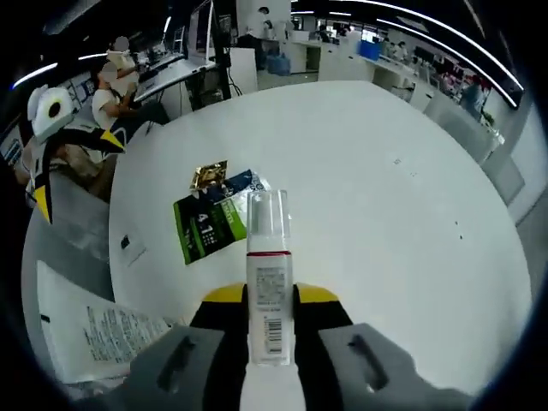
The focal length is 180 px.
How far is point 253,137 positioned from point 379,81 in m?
2.91

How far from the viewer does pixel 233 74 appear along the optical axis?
151.4cm

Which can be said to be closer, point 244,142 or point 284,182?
point 284,182

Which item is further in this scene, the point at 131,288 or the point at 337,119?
the point at 337,119

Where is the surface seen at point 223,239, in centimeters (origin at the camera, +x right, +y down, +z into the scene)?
(-6.5, 4.6, 23.3)

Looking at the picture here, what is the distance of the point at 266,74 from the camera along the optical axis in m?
2.75

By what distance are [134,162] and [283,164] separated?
37.8cm

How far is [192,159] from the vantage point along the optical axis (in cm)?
33.5

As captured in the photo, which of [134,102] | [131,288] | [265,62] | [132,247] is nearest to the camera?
[131,288]

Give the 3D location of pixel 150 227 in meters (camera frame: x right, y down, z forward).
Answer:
(-0.201, 0.037, 0.246)

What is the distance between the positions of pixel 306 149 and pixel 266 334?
319 millimetres

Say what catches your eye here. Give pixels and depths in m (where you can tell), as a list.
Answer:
- printed sheet [95,330]
- white bottle [266,282]: 0.098 m
- white table [385,172]: 0.303 m

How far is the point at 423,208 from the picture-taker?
9.96 inches

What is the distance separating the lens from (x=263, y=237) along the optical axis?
0.354ft

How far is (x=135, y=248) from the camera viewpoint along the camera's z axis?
223 mm

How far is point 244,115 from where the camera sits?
0.43m

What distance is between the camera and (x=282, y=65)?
247.8cm

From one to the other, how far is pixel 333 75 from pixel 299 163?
261.3cm
